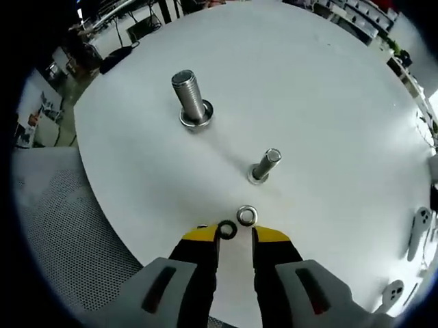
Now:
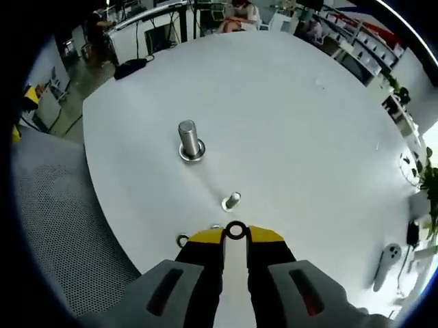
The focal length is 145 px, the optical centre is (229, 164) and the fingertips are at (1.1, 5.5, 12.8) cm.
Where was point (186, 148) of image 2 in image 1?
[188, 111]
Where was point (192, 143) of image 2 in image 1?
[194, 101]
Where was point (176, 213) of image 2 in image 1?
[187, 196]
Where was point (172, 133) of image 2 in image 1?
[170, 105]
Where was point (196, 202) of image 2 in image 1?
[211, 177]
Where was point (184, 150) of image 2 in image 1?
[186, 115]
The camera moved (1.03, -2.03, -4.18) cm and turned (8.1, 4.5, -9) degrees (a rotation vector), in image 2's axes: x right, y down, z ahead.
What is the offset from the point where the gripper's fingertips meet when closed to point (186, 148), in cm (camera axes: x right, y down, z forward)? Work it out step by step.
Same point in image 1: (188, 111)
Lens distortion: too large to triangulate
Depth ≈ 17.3 cm
Right of the camera ≈ -5.4 cm
Down from the camera ≈ -2.0 cm
From the fingertips = (right, down, depth) − fingertips = (-5.4, -2.0, 17.3) − (1.1, 5.5, 12.8) = (-6.5, -7.5, 4.5) cm
Between the fingers? no
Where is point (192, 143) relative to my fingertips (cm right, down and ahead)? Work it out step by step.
Same point in image 1: (194, 101)
Lens distortion: too large to triangulate
Depth ≈ 16.5 cm
Right of the camera ≈ -4.4 cm
Down from the camera ≈ -2.4 cm
From the fingertips = (right, down, depth) − fingertips = (-4.4, -2.4, 16.5) − (1.1, 5.5, 12.8) = (-5.5, -7.9, 3.7) cm
Between the fingers? no
